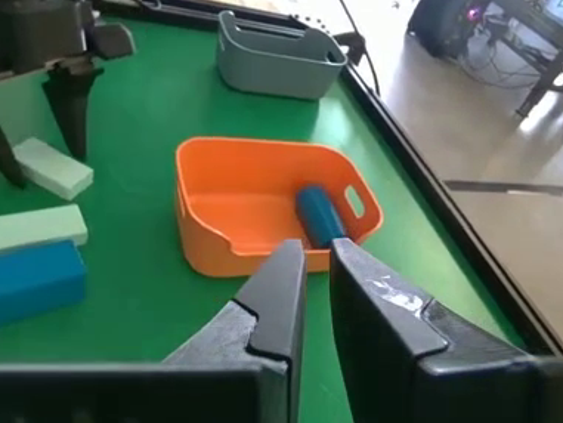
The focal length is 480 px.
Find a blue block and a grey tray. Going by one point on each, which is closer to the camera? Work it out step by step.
Blue block: pixel (28, 281), depth ~ 27.4 cm
Grey tray: pixel (275, 65), depth ~ 54.4 cm
Compare the depths: 27.4 < 54.4
Closer to the camera: blue block
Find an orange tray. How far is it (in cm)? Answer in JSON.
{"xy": [243, 173], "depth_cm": 40.5}
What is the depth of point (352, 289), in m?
0.090
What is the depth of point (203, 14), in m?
0.666
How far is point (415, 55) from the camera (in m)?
3.360
